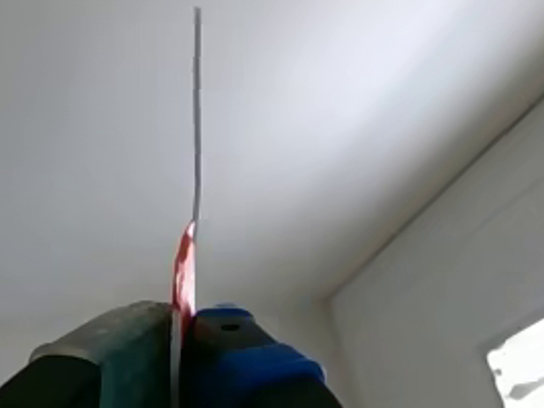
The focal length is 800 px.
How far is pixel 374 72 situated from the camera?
1.653 meters

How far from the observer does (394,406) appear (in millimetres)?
2519

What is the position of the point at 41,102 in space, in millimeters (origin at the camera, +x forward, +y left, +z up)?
(1522, 434, 188)

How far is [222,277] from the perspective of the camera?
244.8 centimetres

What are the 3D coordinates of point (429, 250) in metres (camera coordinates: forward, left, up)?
(2.289, -0.449, -0.137)

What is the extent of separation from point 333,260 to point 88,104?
1157mm

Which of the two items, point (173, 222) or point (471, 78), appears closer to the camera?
point (471, 78)

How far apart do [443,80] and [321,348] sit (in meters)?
1.335

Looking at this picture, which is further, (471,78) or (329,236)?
(329,236)

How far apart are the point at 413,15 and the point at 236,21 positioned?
332mm

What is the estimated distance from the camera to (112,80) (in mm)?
1512

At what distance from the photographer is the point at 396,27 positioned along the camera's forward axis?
154.1 centimetres

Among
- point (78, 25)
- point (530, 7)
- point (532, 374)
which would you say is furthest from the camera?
point (532, 374)

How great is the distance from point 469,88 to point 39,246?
1107mm

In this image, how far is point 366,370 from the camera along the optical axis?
2661 mm

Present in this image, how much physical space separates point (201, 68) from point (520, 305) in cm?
100.4

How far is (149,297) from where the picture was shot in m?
2.440

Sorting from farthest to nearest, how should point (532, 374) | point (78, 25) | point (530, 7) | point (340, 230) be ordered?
point (340, 230), point (532, 374), point (530, 7), point (78, 25)

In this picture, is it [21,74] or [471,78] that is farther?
[471,78]

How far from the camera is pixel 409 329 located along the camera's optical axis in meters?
2.415

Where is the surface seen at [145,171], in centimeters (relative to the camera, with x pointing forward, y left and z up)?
(181.1, 28.6, 6.9)

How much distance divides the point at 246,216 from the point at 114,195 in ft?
1.280

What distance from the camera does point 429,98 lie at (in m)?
1.780
